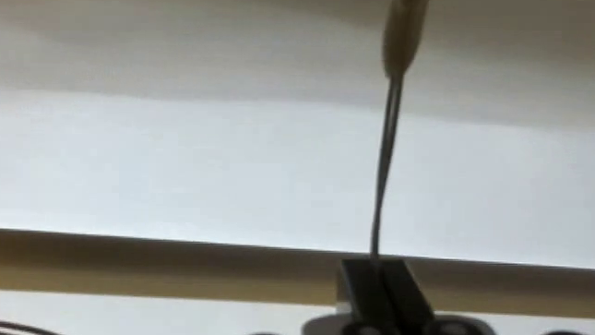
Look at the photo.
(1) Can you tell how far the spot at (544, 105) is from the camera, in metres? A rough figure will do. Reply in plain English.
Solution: The spot at (544, 105) sits 0.35 m from the camera.
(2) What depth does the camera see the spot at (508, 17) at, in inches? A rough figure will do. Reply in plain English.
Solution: The range from the camera to the spot at (508, 17) is 13 in.
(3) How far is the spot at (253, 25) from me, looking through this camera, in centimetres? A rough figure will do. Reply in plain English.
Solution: The distance from the camera to the spot at (253, 25) is 30 cm.
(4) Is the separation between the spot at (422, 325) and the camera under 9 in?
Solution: yes
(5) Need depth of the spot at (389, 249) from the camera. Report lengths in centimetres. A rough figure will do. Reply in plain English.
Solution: From the viewpoint of this photo, the spot at (389, 249) is 34 cm away.
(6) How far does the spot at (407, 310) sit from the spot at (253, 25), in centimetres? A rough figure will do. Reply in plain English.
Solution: The direct distance between the spot at (253, 25) and the spot at (407, 310) works out to 19 cm.
